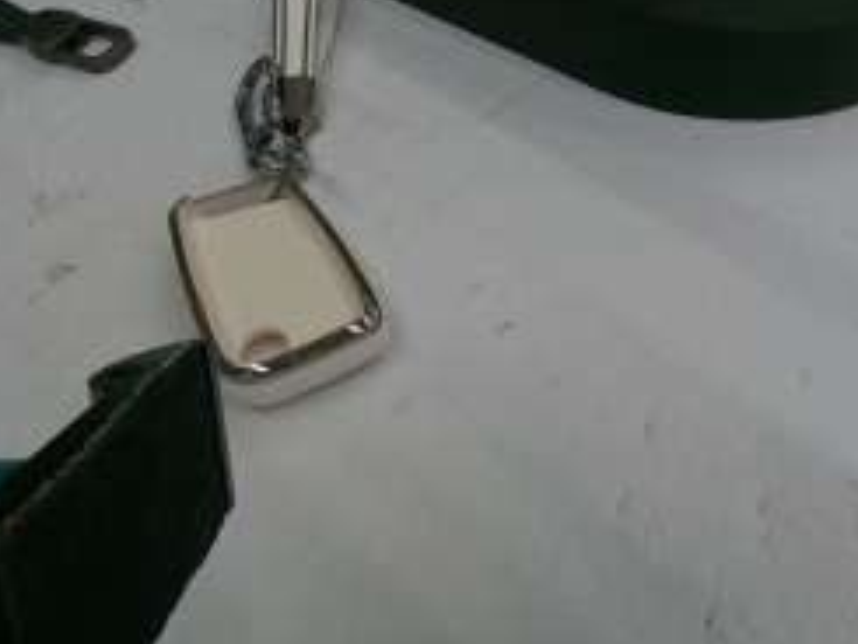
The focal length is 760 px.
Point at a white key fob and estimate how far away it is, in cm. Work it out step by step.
Pixel: (292, 316)
Edge pixels: (197, 319), (344, 245)
Apparent span = sqrt((344 - 197)^2 + (319 - 245)^2) = 165 px
True span: about 3.9 cm
Distance from the camera = focal length * true span / apparent span = 760 * 3.9 / 165 = 18.0 cm
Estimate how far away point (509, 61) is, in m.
0.252
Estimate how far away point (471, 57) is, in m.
0.254
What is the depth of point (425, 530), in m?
0.158
